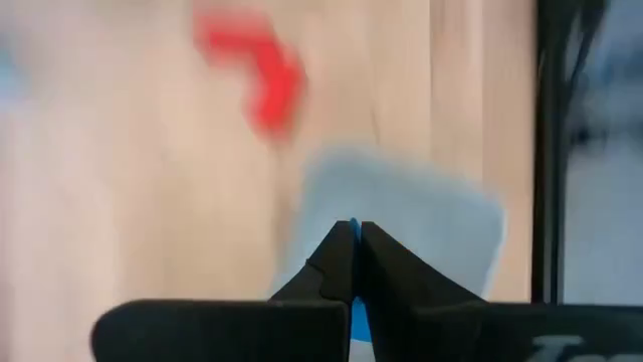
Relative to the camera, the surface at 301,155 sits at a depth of 29.1 cm.
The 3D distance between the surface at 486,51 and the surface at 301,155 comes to 19.6 cm.
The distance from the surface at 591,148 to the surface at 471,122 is 11.9 cm.
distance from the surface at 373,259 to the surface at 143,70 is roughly 28.6 cm
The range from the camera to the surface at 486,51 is 29.8 cm.
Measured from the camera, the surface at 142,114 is 28.1 cm away.
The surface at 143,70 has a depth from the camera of 27.8 cm.
